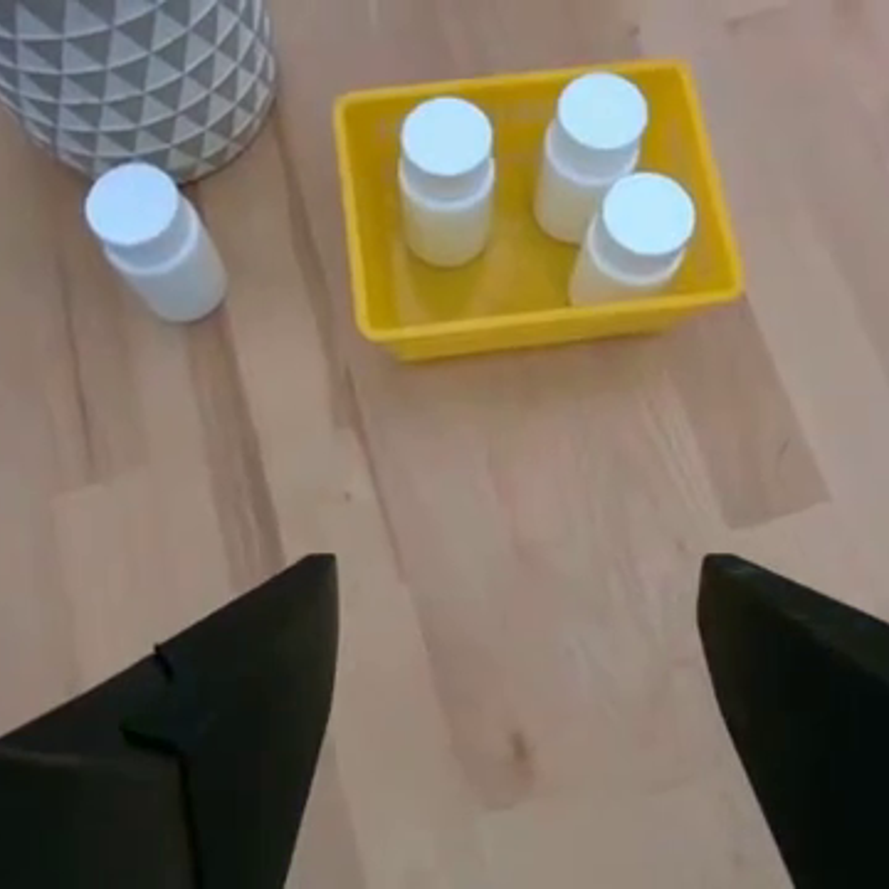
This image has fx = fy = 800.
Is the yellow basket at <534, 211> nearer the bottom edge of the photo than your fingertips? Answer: no
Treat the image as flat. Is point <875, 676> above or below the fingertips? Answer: below
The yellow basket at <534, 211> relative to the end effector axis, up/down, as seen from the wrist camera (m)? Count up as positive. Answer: 0.028
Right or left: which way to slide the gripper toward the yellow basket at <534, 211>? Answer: right
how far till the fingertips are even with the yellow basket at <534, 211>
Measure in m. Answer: 0.295
